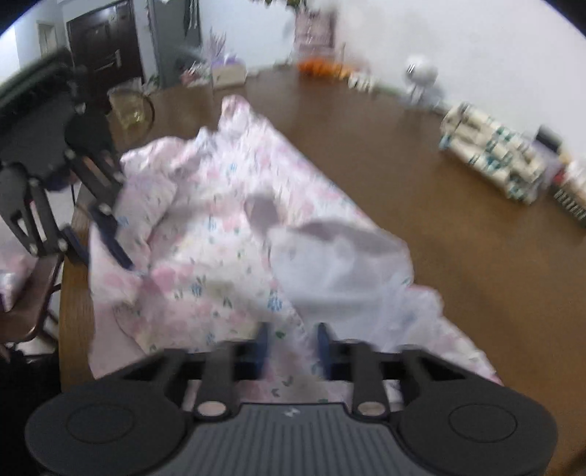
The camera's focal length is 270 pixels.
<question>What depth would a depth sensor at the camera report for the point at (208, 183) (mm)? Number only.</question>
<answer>275</answer>
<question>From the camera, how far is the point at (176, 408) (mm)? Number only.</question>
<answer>51</answer>
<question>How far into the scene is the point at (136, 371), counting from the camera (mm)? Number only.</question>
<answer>65</answer>
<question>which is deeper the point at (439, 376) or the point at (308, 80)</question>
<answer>point at (308, 80)</answer>
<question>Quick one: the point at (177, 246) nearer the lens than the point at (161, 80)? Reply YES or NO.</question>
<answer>YES</answer>
